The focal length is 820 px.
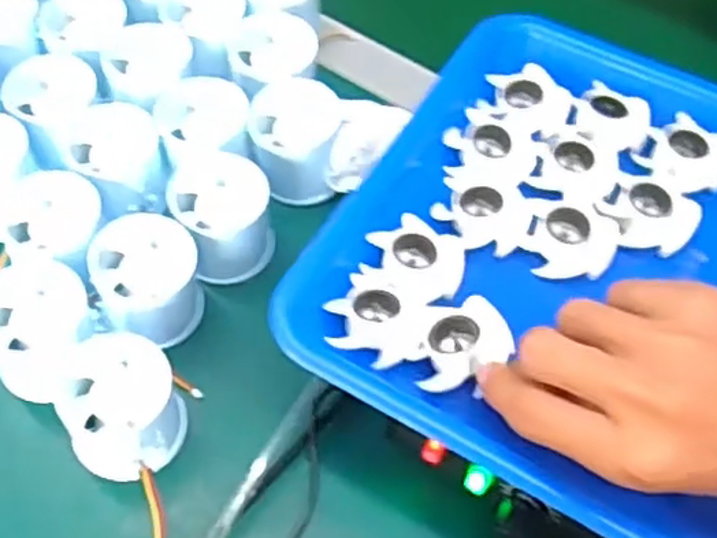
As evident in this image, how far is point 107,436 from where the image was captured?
0.376 meters

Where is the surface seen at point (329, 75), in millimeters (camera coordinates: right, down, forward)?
(-19, -125, 528)

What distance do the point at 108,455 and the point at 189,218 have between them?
12.9 cm

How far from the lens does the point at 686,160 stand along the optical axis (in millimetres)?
424

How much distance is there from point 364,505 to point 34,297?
0.630 feet

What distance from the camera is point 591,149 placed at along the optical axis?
42.8 centimetres

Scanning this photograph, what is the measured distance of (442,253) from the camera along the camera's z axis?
0.383m

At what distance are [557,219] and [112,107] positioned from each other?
251 mm

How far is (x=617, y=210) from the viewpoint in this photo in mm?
406

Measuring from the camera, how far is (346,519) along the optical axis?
0.394 m

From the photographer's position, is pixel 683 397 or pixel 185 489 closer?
pixel 683 397

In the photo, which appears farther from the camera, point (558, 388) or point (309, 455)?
point (309, 455)

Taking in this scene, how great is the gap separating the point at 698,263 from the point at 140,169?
0.967 ft

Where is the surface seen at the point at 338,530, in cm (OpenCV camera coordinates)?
(-1.0, 12.4, 39.1)

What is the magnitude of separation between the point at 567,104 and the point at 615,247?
0.089 metres

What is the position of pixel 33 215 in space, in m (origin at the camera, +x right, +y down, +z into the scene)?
(-0.174, -0.029, 0.426)

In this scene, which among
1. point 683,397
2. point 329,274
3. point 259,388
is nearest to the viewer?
point 683,397

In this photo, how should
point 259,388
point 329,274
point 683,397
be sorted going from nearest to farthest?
point 683,397 → point 329,274 → point 259,388

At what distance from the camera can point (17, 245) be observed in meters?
0.416

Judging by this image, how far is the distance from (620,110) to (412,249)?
0.145 m

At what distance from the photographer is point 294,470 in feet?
1.301

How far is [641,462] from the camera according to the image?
27.2 cm
